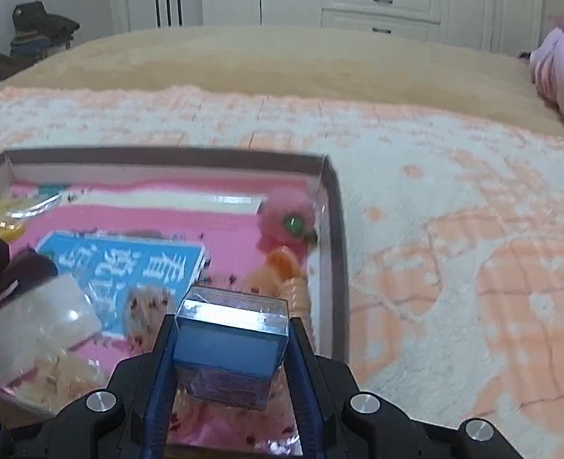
Depth comparison between the blue insert at column 230, row 345 and point column 32, row 267: which is farther? -> Point column 32, row 267 is farther.
Which one's further back, point column 486, row 64 or point column 320, row 238? -> I think point column 486, row 64.
At what distance from the camera does point column 62, row 9 appear? Roughly is fine. -> 214 centimeters or so.
For the log: distance between the blue insert at column 230, row 345 and point column 113, row 266? Roughly is fine. -> It's about 16 centimeters.
